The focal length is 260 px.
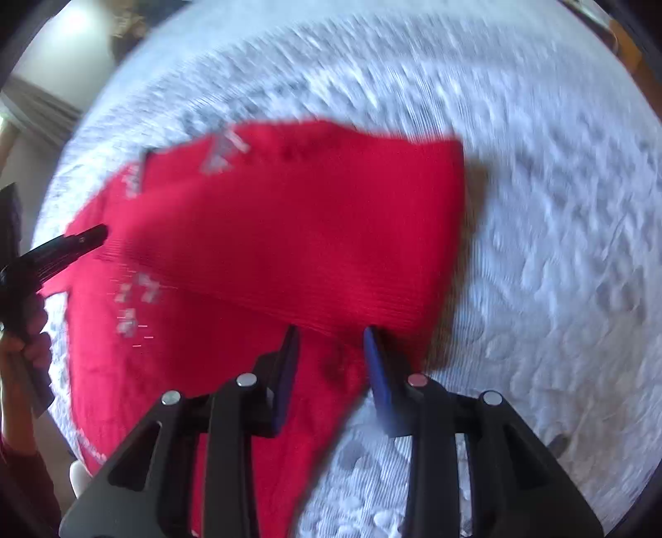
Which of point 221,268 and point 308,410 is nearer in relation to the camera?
point 308,410

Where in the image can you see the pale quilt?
(558, 206)

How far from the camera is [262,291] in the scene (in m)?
0.14

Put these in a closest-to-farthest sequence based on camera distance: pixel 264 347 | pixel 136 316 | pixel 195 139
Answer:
pixel 264 347, pixel 136 316, pixel 195 139

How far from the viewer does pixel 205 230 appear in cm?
16.5

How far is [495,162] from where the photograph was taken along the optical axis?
12.7cm

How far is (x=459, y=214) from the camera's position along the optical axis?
12.1 centimetres

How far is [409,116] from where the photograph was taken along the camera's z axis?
0.15 m

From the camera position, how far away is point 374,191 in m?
0.14

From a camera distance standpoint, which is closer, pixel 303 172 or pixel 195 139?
pixel 303 172

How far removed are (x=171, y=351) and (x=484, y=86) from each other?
33.3 cm

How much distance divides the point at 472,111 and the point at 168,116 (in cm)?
37.5

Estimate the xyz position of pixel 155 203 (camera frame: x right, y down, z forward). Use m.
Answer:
(-0.173, -0.067, 0.198)

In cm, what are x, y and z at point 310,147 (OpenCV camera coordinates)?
(-1.5, -9.0, 16.7)

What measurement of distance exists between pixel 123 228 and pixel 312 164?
0.22 m

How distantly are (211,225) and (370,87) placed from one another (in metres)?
0.17

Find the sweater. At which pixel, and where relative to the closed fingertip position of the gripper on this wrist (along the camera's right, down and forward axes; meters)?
(289, 231), offset (-0.026, -0.060, 0.015)

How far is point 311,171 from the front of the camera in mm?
154

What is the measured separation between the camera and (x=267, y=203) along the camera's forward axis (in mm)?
155
